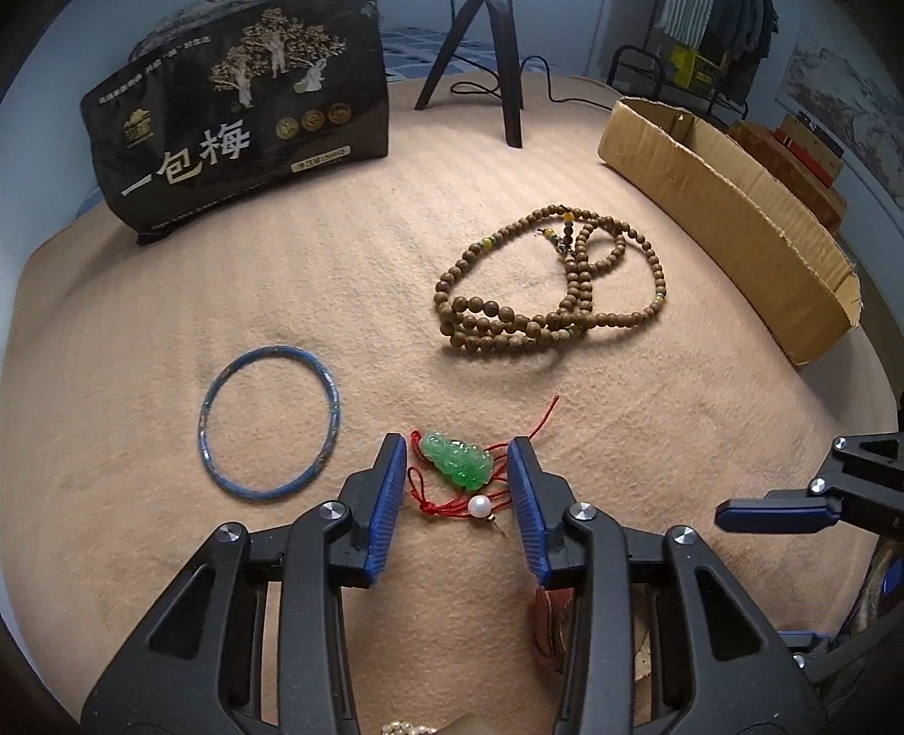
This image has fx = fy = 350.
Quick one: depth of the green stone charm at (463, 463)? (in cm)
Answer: ~12.5 centimetres
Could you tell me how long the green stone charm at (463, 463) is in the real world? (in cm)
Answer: ~3.0 centimetres
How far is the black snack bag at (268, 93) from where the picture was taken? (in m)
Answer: ~0.163 metres
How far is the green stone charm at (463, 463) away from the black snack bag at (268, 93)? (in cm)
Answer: ~26.0 centimetres
